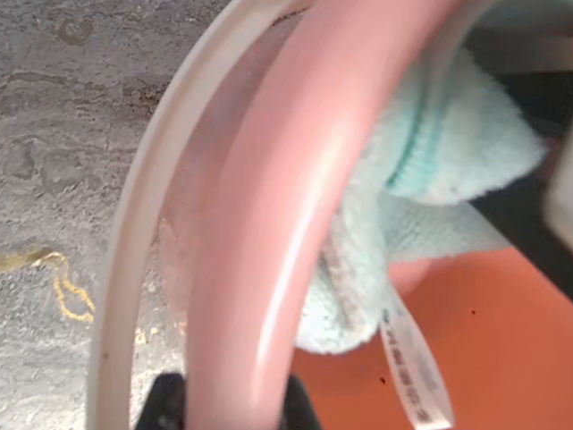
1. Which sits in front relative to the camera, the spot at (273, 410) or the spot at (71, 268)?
spot at (273, 410)
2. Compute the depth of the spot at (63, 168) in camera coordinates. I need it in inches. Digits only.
9.1
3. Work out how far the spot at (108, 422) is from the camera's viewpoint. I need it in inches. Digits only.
5.5
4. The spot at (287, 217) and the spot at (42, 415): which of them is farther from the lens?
spot at (42, 415)
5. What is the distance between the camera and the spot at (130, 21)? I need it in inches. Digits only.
9.2
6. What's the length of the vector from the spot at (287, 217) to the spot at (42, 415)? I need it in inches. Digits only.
8.0
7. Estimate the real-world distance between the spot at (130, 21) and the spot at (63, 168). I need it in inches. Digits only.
2.4
